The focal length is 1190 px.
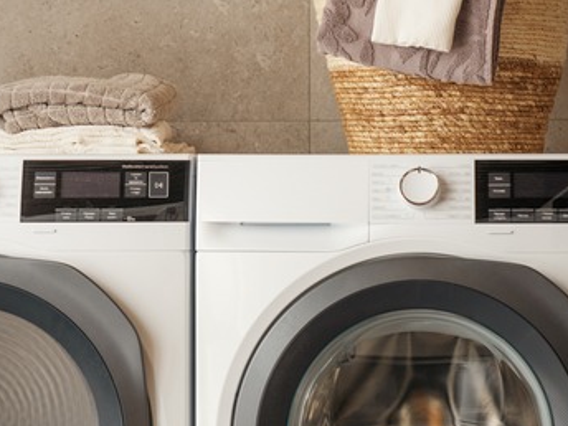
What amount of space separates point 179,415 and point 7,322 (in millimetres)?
289

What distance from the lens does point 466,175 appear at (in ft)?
5.88

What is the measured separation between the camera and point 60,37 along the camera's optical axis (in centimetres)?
247

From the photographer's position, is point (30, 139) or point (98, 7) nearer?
point (30, 139)

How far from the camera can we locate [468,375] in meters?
1.75

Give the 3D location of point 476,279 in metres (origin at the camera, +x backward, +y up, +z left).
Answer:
(-1.72, -0.09, -0.27)

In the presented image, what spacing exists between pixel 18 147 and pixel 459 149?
2.35 ft

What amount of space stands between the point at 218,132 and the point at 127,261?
75 cm

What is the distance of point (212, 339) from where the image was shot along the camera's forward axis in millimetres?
1758

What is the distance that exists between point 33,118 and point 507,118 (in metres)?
0.78

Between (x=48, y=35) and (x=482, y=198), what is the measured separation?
3.59 ft

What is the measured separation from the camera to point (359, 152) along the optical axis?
2.02 meters

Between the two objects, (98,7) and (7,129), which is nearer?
(7,129)

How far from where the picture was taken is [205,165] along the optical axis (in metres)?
1.79

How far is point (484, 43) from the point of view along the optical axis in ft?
6.07

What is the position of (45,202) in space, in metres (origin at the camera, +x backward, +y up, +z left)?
(-1.78, 0.02, 0.36)

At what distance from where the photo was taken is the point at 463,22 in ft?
6.11

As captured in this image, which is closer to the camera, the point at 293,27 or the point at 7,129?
the point at 7,129

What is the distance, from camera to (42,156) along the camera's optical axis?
1.80 metres

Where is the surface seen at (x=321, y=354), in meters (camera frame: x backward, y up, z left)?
(-1.73, -0.20, -0.05)

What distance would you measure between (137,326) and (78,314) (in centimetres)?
9
